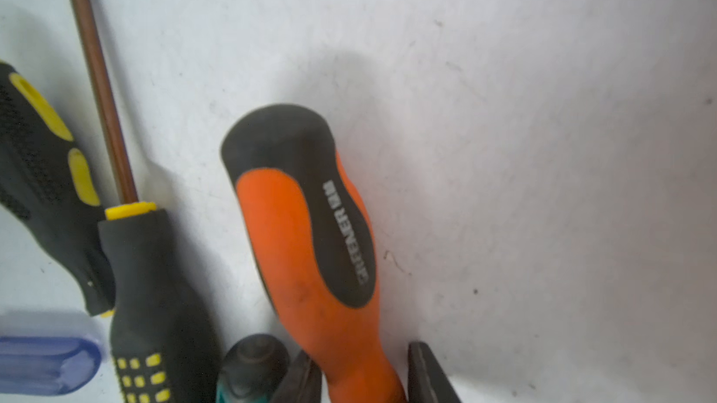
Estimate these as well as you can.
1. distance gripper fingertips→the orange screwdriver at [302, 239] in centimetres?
That's about 5.4 centimetres.
